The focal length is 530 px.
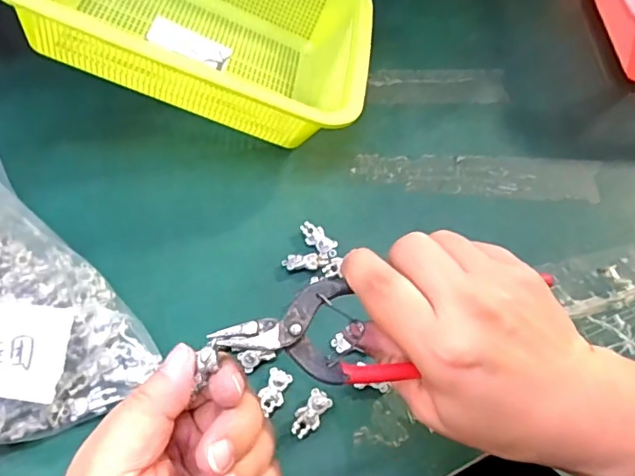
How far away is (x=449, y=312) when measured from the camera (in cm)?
21.7

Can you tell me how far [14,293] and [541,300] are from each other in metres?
0.320

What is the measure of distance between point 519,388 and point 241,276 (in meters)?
0.223

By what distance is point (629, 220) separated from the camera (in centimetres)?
40.4

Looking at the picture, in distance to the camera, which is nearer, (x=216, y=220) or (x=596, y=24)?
(x=216, y=220)

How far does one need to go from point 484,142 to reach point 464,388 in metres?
0.291

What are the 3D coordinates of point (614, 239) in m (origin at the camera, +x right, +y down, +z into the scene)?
(0.220, 0.001, 0.396)

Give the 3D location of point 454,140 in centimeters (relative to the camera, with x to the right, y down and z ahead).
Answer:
(11.6, -8.3, 45.4)

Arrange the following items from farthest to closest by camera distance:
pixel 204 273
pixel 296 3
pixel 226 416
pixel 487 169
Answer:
pixel 296 3
pixel 487 169
pixel 204 273
pixel 226 416

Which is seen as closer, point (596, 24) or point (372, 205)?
point (372, 205)

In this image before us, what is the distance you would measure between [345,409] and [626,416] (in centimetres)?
15.8

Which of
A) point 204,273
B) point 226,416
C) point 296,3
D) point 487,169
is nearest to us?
point 226,416

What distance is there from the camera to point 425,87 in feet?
1.604

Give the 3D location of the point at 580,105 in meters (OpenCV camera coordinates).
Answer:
(0.230, -0.116, 0.467)

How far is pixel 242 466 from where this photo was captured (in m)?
0.209

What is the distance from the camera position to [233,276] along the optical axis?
387 millimetres

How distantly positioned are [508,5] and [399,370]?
0.457 meters

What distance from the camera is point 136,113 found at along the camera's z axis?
0.495 meters

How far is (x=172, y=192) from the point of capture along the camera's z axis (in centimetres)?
42.8

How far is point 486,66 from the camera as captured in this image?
0.501 m

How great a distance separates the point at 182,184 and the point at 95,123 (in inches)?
4.83

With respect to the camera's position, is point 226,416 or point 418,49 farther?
point 418,49

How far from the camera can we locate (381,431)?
0.322 metres
